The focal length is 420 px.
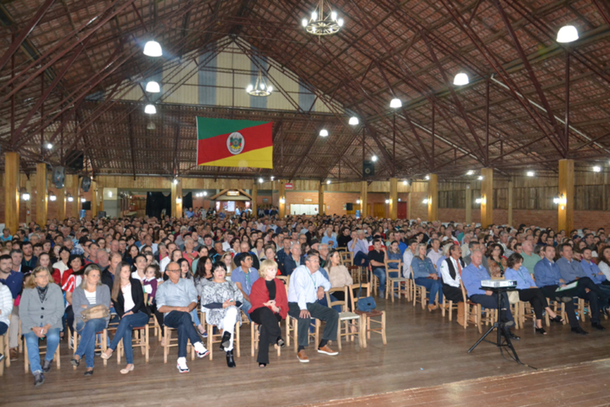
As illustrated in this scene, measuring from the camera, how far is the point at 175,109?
21812 mm

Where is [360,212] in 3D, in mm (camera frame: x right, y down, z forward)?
(3915, 649, 29828)

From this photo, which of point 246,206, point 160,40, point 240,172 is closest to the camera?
point 160,40

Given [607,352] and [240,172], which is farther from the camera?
[240,172]

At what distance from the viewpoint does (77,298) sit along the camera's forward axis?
4.92m

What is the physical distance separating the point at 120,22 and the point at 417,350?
42.6ft

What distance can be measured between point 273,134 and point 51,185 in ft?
45.1

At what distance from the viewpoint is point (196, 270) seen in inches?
252

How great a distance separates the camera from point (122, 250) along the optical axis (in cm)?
886

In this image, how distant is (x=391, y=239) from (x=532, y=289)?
4377 mm

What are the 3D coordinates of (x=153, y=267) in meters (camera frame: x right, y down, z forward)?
(-2.02, 0.85, 5.68)

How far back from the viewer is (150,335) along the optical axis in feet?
20.0

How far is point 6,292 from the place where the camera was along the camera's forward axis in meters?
4.70

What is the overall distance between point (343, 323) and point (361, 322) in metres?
1.19

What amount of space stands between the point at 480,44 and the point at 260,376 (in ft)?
41.8

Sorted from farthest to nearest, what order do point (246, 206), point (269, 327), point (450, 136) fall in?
point (246, 206), point (450, 136), point (269, 327)

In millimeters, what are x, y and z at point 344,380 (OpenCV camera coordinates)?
(419, 1870, 4492)

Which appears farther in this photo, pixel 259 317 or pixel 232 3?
pixel 232 3

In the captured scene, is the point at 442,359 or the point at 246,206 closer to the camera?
the point at 442,359

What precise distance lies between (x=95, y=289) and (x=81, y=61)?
1247cm

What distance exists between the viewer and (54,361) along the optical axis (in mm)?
4961

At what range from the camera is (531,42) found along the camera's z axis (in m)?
12.8

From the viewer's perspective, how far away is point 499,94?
16266mm
